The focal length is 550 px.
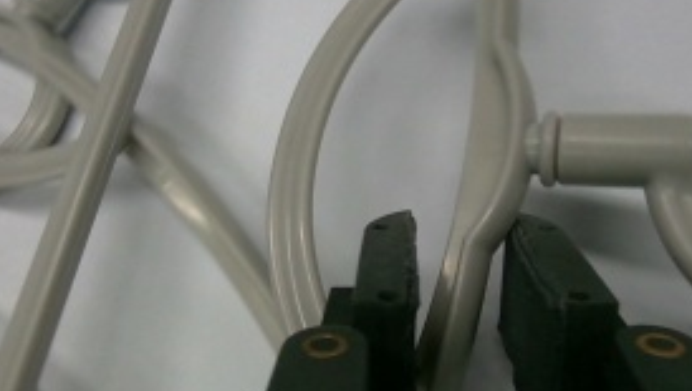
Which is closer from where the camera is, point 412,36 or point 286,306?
point 286,306

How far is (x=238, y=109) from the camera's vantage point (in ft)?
0.502

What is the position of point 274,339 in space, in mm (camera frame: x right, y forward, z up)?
(-16, 126, -33)

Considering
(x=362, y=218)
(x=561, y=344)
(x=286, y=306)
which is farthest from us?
(x=362, y=218)

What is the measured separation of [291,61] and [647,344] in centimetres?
11.5

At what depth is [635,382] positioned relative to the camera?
5.8 centimetres

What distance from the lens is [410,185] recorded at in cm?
12.9

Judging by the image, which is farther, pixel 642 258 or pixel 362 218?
pixel 362 218

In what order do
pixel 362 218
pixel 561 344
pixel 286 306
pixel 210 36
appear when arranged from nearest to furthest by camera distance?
1. pixel 561 344
2. pixel 286 306
3. pixel 362 218
4. pixel 210 36

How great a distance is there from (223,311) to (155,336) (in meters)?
0.019

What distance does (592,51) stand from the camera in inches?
4.81

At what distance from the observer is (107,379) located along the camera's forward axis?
14.2cm

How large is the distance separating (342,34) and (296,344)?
70 mm

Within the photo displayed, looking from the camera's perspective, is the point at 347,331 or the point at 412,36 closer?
the point at 347,331

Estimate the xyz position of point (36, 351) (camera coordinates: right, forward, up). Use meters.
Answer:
(-0.066, 0.124, -0.034)

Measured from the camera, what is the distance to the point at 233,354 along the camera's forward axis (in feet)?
0.432

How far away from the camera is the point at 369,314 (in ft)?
0.237

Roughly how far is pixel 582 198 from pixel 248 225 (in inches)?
3.15

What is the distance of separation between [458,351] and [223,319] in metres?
0.069

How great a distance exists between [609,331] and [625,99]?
6.8 cm

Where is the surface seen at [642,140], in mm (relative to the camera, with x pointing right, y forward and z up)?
(42, 74, 8)

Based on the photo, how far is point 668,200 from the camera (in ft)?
0.239

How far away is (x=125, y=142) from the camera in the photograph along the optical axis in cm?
15.3
